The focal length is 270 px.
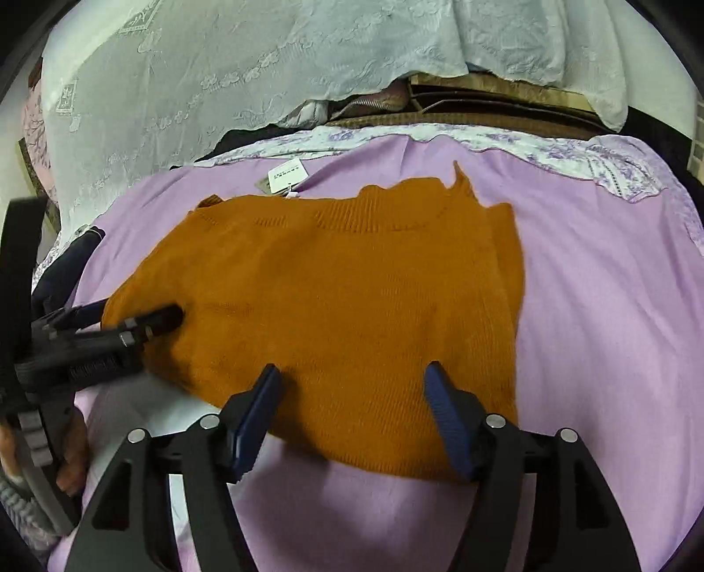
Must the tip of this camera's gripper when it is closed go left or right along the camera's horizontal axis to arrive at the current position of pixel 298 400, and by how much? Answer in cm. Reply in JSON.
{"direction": "left", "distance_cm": 2.6}

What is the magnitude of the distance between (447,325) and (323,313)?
6.4 cm

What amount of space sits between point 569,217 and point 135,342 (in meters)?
0.317

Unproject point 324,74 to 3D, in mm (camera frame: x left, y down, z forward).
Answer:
(60, -449, 409)

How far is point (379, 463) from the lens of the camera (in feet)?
0.315

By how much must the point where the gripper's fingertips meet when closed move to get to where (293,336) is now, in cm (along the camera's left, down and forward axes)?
(3.2, -1.6, 0.8)

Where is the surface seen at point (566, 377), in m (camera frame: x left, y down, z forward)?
(-0.107, 0.040, 0.102)

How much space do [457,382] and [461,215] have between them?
0.375 feet

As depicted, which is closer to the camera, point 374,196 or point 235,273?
point 235,273

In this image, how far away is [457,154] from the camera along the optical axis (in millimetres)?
229

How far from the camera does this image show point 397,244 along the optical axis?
17.2 cm

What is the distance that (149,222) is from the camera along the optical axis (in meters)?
0.353

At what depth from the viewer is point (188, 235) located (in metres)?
0.228

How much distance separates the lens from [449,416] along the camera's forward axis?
8.1cm

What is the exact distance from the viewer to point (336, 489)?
3.70 inches

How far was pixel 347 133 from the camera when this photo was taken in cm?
35.5

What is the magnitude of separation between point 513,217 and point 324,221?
14.1 cm

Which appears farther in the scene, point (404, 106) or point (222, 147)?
point (222, 147)

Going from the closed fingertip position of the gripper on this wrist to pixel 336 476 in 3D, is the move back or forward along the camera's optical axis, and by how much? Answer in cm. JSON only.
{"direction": "back", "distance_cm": 3.2}

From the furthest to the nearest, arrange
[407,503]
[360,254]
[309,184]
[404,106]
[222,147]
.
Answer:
[222,147] > [404,106] > [309,184] > [360,254] > [407,503]

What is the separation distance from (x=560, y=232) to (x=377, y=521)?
0.220 meters

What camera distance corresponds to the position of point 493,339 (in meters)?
0.110

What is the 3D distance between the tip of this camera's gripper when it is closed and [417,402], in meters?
0.035

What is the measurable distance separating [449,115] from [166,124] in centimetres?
71.3

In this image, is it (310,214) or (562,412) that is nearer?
(562,412)

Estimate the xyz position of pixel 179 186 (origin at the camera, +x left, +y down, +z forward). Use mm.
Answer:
(346, -220, 424)

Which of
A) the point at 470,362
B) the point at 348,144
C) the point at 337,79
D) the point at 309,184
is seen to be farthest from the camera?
the point at 337,79
